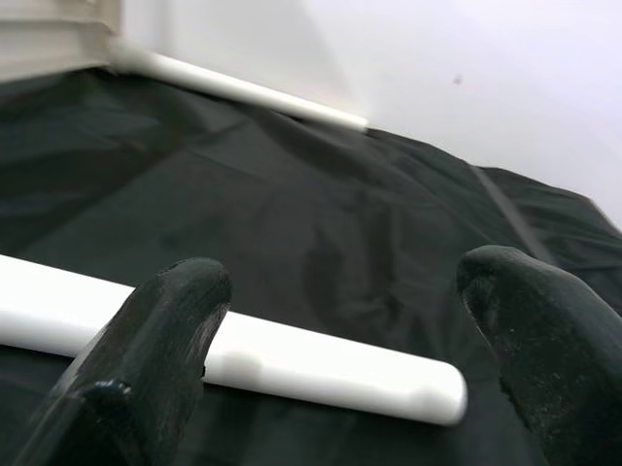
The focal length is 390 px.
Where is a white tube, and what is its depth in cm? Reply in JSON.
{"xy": [128, 57], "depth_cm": 54.5}
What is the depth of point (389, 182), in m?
0.383
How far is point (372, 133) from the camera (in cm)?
56.3
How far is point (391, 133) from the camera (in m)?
0.577
